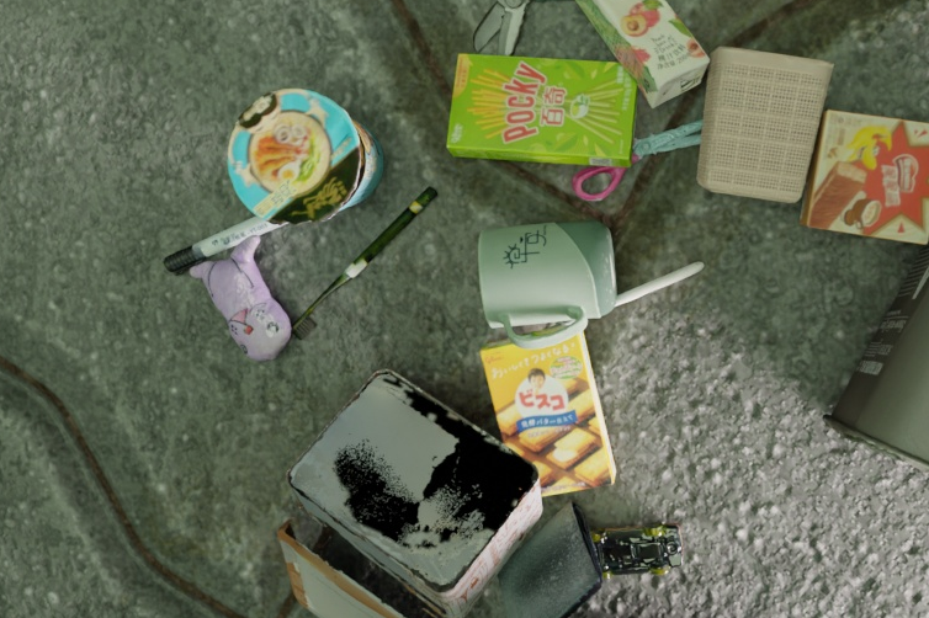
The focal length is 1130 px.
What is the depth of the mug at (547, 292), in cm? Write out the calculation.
Opposite edges: (478, 284), (615, 284)
Physical size ~ 11.3 cm
Size in the image = 615 - 478 = 137 px
Depth = focal length * physical size / size in the image = 1130 * 11.3 / 137 = 93.2 cm
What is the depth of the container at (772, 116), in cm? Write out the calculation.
Opposite edges: (774, 53), (753, 198)
Physical size ~ 11.8 cm
Size in the image = sqrt((774 - 753)**2 + (198 - 53)**2) = 147 px
Depth = focal length * physical size / size in the image = 1130 * 11.8 / 147 = 90.7 cm
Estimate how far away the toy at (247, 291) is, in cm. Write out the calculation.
Opposite edges: (221, 259), (275, 358)
Physical size ~ 10.0 cm
Size in the image = sqrt((275 - 221)**2 + (358 - 259)**2) = 113 px
Depth = focal length * physical size / size in the image = 1130 * 10.0 / 113 = 100.0 cm
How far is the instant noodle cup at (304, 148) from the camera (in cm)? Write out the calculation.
Opposite edges: (226, 156), (380, 156)
Physical size ~ 12.9 cm
Size in the image = 380 - 226 = 154 px
Depth = focal length * physical size / size in the image = 1130 * 12.9 / 154 = 94.7 cm
